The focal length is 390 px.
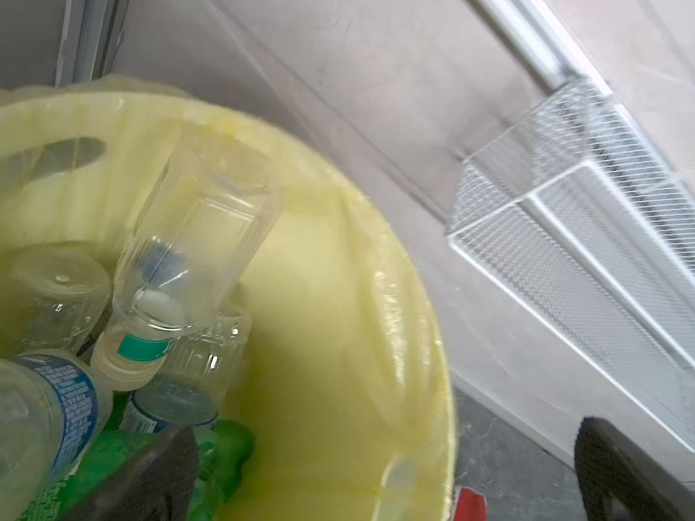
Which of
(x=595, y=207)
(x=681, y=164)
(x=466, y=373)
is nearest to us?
(x=681, y=164)

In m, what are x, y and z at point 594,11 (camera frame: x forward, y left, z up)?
(0.269, -0.191, 0.179)

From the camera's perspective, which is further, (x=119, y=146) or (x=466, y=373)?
(x=466, y=373)

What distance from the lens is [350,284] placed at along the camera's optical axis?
0.289m

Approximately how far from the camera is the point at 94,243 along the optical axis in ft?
0.893

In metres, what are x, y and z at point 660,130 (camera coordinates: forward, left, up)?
(0.312, -0.279, 0.108)

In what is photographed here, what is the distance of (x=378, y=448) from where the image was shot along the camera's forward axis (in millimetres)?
261

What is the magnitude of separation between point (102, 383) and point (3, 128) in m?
0.143

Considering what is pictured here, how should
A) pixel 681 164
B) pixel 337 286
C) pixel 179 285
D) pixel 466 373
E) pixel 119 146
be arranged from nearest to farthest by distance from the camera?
1. pixel 119 146
2. pixel 179 285
3. pixel 337 286
4. pixel 681 164
5. pixel 466 373

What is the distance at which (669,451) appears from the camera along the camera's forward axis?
69.6 centimetres

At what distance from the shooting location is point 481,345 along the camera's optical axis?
622 millimetres

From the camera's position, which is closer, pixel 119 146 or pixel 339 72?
pixel 119 146

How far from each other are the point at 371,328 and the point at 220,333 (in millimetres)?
109

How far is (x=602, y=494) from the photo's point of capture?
8.4cm

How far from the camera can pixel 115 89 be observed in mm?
192

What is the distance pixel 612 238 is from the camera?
1.313ft

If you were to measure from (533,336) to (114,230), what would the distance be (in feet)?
1.772

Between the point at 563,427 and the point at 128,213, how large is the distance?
796 millimetres

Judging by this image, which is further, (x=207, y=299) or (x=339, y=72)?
(x=339, y=72)

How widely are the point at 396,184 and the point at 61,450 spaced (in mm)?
354

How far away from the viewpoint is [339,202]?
0.869 ft

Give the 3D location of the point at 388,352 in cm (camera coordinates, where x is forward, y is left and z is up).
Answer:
(27.0, -3.0, -5.7)

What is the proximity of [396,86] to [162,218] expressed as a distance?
0.774 feet
